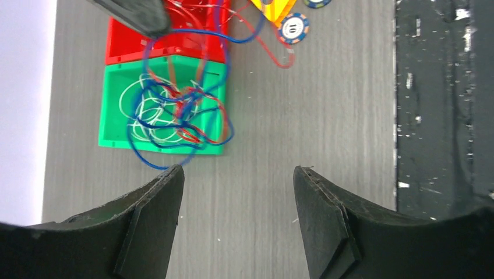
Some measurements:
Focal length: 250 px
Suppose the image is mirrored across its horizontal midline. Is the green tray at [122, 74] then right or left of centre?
Left.
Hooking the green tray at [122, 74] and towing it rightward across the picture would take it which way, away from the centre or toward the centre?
Toward the centre.
